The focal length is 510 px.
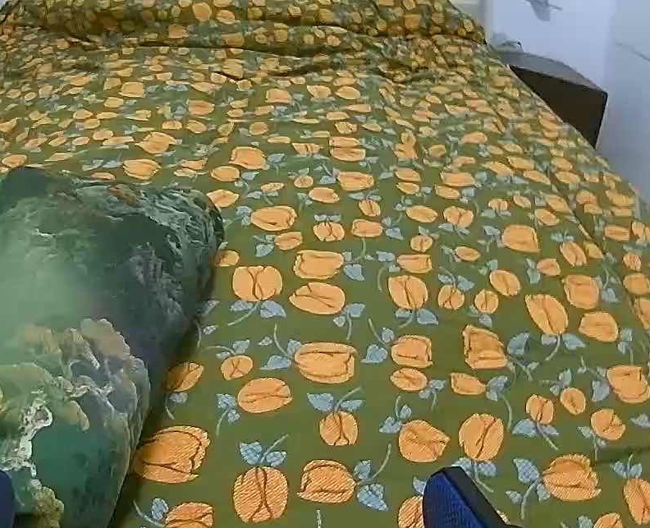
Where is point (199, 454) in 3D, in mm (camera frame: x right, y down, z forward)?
(-81, 126, 311)

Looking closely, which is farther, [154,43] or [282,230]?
[154,43]

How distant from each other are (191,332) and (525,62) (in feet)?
5.46

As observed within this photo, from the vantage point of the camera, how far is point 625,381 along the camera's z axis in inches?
16.02

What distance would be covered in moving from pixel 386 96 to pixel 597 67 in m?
1.45

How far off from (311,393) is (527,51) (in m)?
1.94

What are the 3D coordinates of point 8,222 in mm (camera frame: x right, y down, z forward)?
(-221, -36, 309)

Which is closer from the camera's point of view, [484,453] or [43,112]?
[484,453]

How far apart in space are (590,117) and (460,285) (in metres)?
1.46

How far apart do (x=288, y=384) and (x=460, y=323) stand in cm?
17.5

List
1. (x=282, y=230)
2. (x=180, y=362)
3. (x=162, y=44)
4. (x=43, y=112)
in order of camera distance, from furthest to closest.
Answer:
(x=162, y=44), (x=43, y=112), (x=282, y=230), (x=180, y=362)

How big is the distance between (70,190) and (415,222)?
1.226ft

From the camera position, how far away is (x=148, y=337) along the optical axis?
32.2 centimetres

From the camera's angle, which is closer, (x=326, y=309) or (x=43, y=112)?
(x=326, y=309)

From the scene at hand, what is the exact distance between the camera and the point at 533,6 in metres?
1.71

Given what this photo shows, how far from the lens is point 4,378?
0.23 meters

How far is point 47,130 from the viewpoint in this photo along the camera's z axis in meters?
0.76

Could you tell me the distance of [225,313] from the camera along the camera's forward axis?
43.2cm

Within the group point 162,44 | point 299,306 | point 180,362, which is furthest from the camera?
point 162,44

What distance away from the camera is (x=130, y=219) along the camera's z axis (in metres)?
0.38

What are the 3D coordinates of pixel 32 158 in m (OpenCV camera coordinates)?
(-0.429, -0.173, 0.662)

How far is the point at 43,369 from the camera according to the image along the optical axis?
0.25 meters

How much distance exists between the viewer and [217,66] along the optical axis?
1088 mm
